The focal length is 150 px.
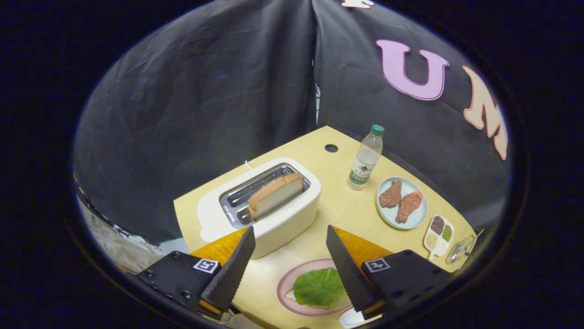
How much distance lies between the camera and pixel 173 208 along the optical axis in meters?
0.615

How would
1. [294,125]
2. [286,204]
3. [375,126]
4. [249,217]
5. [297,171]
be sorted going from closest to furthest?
[249,217] < [286,204] < [297,171] < [375,126] < [294,125]

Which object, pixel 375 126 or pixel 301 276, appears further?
pixel 375 126

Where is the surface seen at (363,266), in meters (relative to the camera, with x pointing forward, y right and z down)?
(0.065, 0.040, 0.066)

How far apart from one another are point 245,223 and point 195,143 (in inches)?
21.40

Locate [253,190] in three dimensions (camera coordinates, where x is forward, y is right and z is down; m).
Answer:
(0.245, -0.072, 0.040)

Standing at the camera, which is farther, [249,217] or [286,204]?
[286,204]

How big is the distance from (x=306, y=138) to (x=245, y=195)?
0.492 metres

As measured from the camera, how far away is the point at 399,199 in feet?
1.233

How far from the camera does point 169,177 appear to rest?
52.5cm

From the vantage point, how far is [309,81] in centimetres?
66.6

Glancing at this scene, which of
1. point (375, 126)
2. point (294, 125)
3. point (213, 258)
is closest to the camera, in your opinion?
point (213, 258)

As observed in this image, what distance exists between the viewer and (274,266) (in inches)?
10.84

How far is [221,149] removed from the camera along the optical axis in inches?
24.81

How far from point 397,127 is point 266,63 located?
2.145 feet

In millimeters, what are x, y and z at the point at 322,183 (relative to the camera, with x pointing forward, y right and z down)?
(464, 84, 45)

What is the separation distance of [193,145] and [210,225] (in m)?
0.519

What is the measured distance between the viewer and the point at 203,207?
20.9 centimetres

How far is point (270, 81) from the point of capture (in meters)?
0.559

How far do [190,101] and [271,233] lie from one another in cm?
59.8

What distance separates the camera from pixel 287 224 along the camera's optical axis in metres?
0.219

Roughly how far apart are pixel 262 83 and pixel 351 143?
505mm

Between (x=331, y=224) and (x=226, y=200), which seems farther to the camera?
(x=331, y=224)
